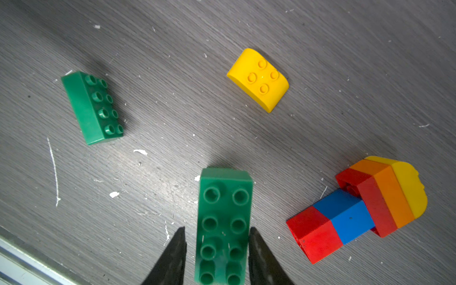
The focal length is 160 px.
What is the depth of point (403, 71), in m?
0.178
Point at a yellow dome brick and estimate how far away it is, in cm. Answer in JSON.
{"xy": [257, 79], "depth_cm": 16.0}
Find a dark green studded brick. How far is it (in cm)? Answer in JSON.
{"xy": [224, 217], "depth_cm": 8.8}
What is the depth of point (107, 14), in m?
0.172
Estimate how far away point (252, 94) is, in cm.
16.6
